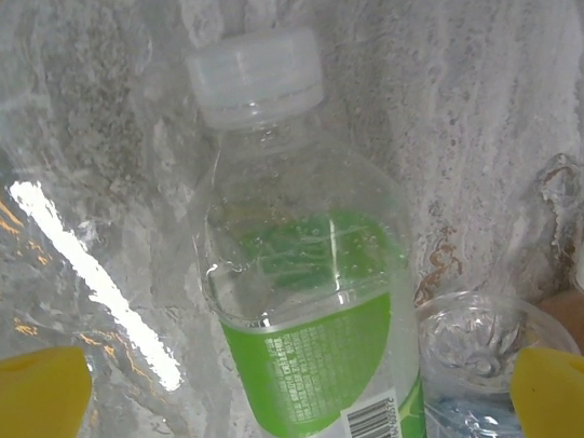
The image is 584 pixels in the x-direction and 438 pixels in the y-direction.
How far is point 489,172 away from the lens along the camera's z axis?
0.173 m

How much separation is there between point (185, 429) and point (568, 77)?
0.702 ft

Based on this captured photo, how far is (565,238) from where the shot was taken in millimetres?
200

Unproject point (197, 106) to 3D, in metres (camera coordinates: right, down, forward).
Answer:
(-0.030, -0.035, 0.131)

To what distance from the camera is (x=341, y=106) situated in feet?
0.474

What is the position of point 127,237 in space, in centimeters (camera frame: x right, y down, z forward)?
(-5.5, 0.6, 14.2)

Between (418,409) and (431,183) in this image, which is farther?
(431,183)

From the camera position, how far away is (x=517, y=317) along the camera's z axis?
0.615 feet

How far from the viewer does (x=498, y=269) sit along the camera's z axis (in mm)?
195

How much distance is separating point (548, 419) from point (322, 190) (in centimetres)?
9.5

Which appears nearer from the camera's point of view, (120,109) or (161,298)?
(120,109)

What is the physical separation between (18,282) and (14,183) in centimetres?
3.4

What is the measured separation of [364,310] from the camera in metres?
0.108

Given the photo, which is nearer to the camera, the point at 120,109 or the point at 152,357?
the point at 120,109

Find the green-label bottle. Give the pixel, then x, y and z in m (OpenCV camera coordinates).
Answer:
(310, 309), at (0.004, 0.022, 0.104)

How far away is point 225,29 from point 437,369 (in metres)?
0.168

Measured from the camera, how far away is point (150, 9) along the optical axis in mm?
118

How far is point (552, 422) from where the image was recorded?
80 millimetres
